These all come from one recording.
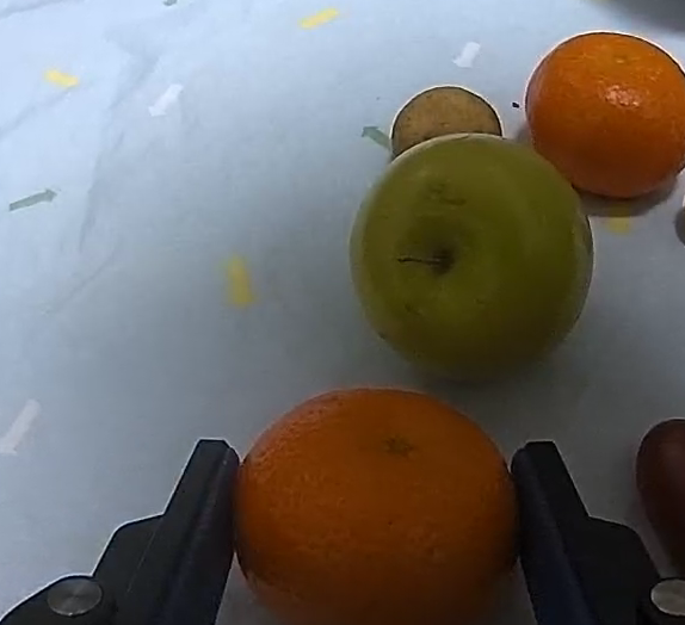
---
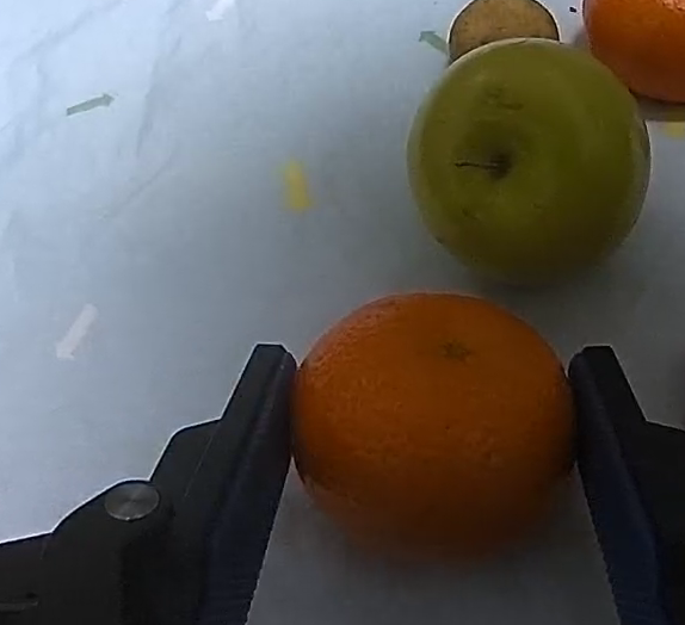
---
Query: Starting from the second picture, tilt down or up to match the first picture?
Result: up
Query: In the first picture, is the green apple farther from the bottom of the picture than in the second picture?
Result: no
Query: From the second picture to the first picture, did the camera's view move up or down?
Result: up
